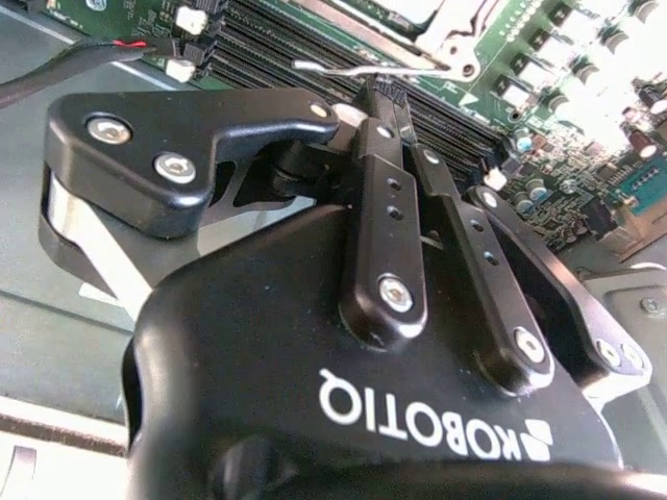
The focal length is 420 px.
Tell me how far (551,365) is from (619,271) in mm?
160

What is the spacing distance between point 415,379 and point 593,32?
0.166 meters

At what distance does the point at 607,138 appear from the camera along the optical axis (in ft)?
0.616

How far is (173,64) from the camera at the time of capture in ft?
0.527

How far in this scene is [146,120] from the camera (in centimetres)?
7.4

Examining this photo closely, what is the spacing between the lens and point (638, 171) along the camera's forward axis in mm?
197

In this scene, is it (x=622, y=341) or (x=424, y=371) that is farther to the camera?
(x=622, y=341)

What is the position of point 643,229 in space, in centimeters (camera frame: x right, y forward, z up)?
(15.0, 19.7, 0.9)

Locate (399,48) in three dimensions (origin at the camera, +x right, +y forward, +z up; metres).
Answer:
(0.027, 0.165, 0.080)

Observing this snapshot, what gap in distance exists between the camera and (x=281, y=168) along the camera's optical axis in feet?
0.343

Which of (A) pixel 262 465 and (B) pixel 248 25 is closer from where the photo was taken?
(A) pixel 262 465

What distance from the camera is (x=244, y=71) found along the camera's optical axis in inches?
6.94

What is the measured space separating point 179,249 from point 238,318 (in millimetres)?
21

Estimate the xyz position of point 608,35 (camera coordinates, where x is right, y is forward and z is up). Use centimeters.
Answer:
(10.7, 15.9, 8.3)

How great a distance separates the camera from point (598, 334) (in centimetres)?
8.5

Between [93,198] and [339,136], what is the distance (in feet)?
0.206

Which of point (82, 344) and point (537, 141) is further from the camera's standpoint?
point (537, 141)

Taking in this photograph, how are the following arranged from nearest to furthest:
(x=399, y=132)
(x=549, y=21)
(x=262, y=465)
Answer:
(x=262, y=465) < (x=399, y=132) < (x=549, y=21)

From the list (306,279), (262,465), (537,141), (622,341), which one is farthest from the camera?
(537,141)

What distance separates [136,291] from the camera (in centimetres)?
6.4

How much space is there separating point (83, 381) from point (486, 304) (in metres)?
0.088

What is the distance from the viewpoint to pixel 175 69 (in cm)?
16.2

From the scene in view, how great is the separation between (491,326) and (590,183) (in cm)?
17.8
